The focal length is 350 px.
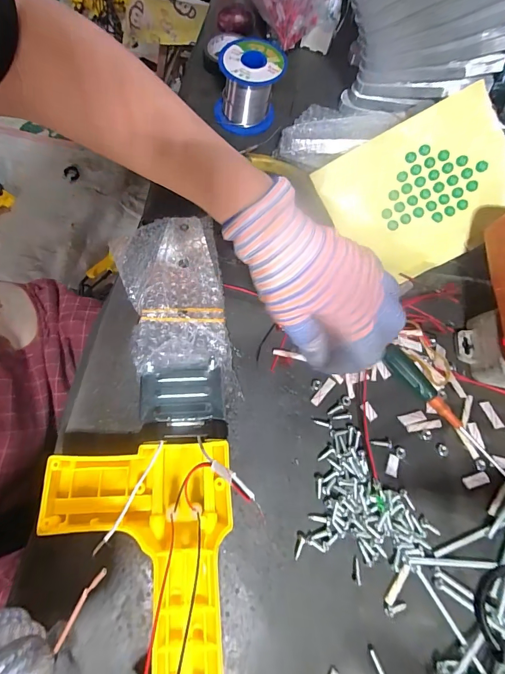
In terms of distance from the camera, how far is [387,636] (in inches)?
10.65

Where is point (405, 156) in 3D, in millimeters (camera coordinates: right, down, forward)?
(132, -166, 312)

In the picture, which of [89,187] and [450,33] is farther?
[89,187]

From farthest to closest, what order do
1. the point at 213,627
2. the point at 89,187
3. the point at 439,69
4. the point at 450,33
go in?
the point at 89,187, the point at 439,69, the point at 450,33, the point at 213,627

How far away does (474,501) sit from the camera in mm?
300

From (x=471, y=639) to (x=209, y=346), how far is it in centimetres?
24.1

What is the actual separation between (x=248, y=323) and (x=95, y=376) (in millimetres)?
132

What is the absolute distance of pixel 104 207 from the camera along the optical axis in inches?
43.16

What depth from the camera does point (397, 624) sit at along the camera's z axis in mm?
273

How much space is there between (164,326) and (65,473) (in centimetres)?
12.1

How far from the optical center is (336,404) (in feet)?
0.972

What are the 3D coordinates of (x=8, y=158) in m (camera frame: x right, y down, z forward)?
(-0.947, -0.694, 1.114)

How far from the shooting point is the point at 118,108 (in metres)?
0.182

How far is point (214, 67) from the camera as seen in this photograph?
0.351 metres

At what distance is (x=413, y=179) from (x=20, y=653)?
399 millimetres

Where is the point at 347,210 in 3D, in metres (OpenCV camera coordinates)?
(0.085, -0.124, 0.327)

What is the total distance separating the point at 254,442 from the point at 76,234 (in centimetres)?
107.2

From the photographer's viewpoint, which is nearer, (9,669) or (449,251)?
(9,669)

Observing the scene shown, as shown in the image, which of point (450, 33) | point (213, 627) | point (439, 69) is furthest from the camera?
point (439, 69)

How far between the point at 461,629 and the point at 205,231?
32.2cm

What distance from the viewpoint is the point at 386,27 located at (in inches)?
11.39

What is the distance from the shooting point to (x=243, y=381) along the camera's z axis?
28.9 cm

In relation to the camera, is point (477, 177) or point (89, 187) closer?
point (477, 177)
